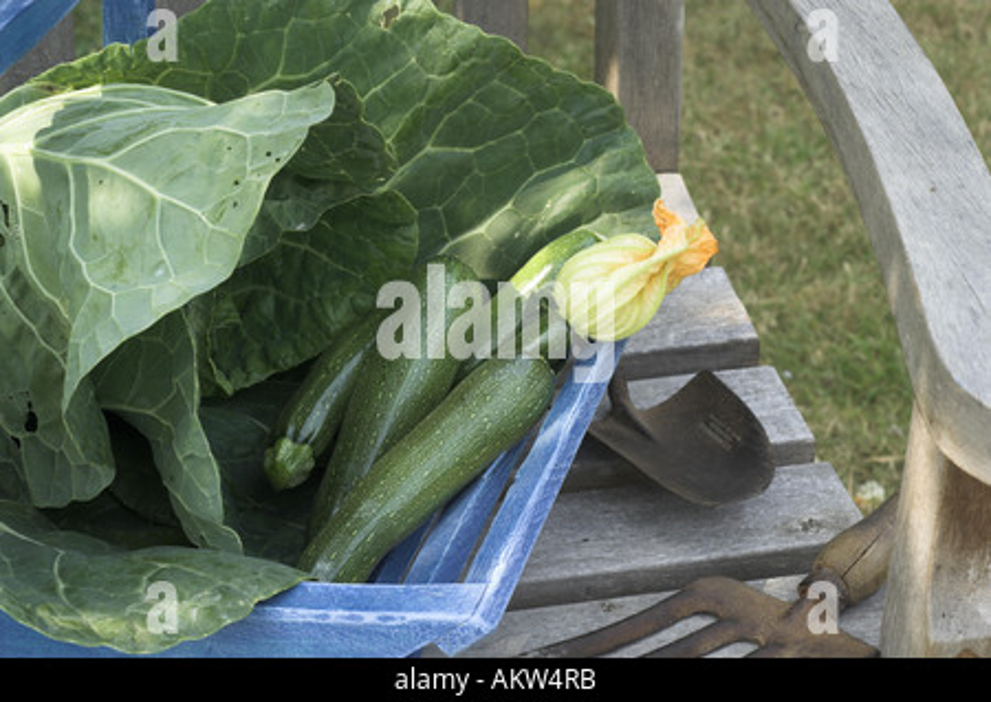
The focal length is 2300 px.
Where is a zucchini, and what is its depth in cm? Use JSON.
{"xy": [395, 390], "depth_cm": 130.3}
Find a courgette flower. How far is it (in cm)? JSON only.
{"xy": [630, 276], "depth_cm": 125.1}
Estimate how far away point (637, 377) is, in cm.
161.0
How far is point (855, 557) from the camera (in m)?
1.391
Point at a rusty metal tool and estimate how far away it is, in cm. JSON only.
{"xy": [758, 610], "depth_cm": 139.1}
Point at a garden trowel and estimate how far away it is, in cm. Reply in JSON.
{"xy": [690, 441], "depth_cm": 151.2}
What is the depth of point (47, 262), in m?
1.189
